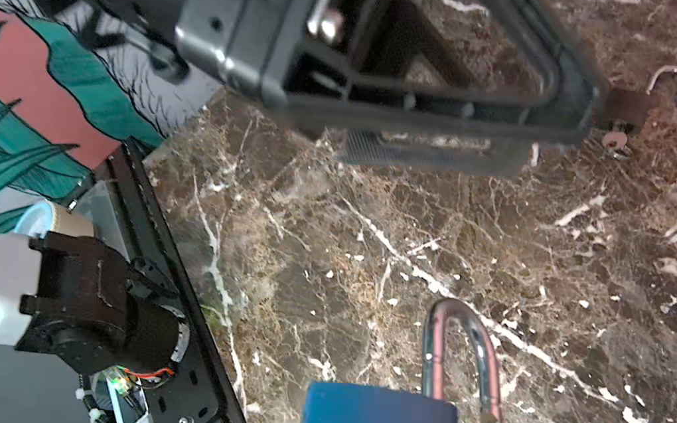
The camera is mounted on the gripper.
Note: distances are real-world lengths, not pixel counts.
how far point (87, 414) from point (324, 28)
A rough figure will do.
Answer: Just about 500 mm.
If you stretched a string from point (488, 269) straight to point (672, 333), how long would it be? A rough figure will do.
Answer: roughly 127 mm
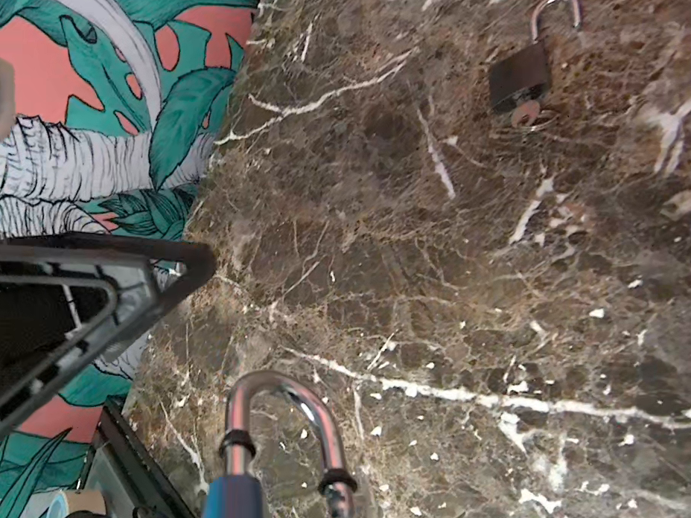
how far point (603, 341) from point (297, 272)
A rough figure will do.
Answer: Just about 242 mm.
If you stretched a string from point (345, 435) straight to point (589, 449), how long would it be? A rough figure will do.
Answer: roughly 153 mm
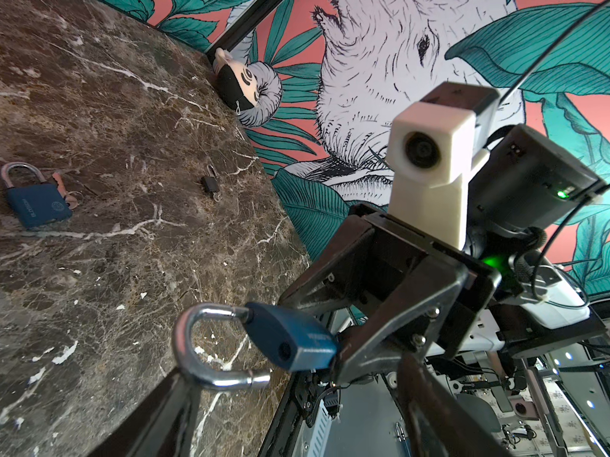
how far point (211, 358) from point (93, 238)
A rough figure will do.
Answer: Just about 202 mm.
If you stretched a string from point (41, 301) straight to point (55, 322), how long would it be? A rough figure will do.
Answer: roughly 22 mm
